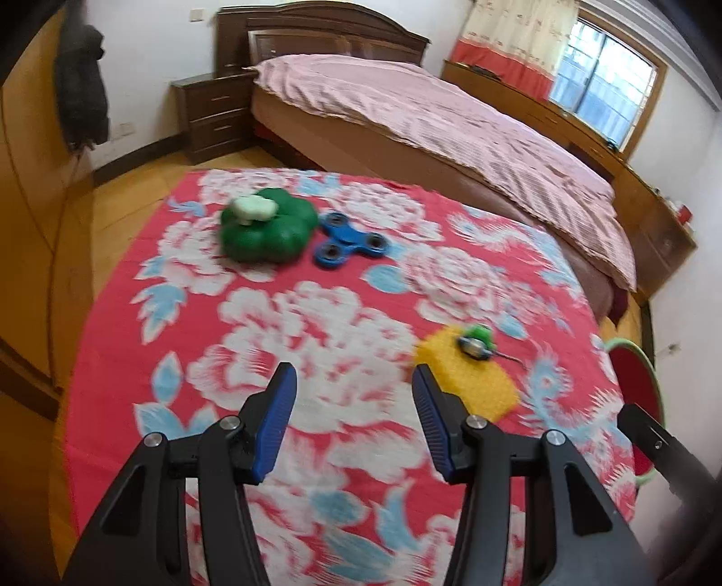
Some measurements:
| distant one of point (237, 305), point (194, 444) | point (237, 305) |
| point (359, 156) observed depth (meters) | 0.926 |
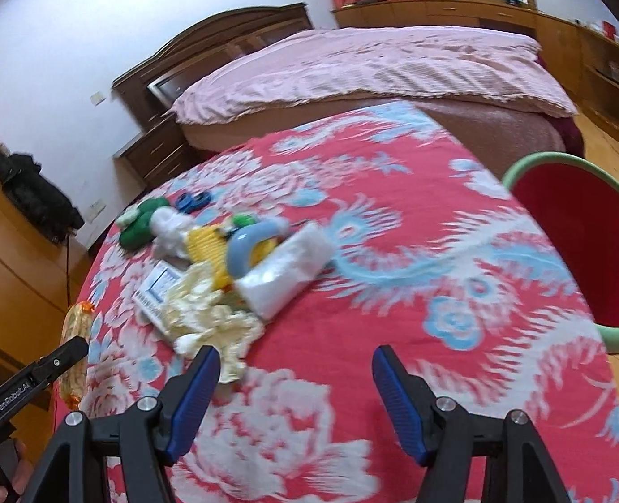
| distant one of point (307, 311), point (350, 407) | point (307, 311) |
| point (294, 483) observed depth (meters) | 0.108 |
